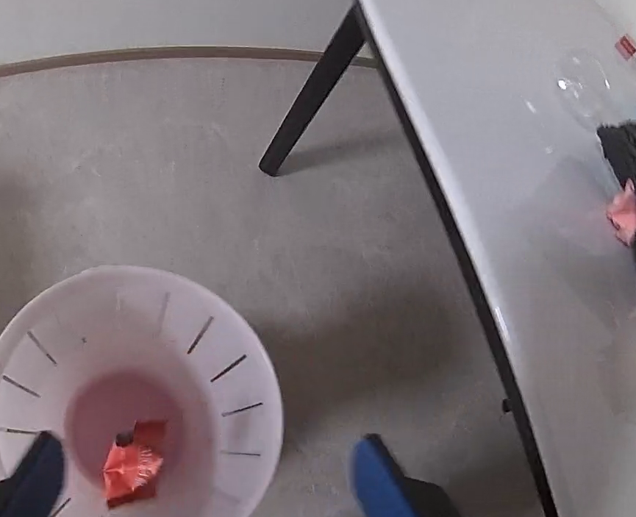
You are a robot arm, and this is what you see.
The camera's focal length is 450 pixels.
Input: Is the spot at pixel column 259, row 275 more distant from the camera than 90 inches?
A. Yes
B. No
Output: B. No
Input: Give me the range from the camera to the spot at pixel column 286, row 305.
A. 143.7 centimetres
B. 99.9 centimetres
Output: B. 99.9 centimetres
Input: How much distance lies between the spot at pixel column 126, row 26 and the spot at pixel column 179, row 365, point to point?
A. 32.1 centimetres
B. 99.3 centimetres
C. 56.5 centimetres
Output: B. 99.3 centimetres
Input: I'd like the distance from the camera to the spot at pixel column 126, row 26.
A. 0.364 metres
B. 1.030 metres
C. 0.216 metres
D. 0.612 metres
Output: B. 1.030 metres
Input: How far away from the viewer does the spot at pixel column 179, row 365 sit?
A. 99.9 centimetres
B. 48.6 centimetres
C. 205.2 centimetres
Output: B. 48.6 centimetres
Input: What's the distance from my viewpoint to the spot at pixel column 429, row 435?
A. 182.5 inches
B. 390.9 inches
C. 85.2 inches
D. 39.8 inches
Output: D. 39.8 inches
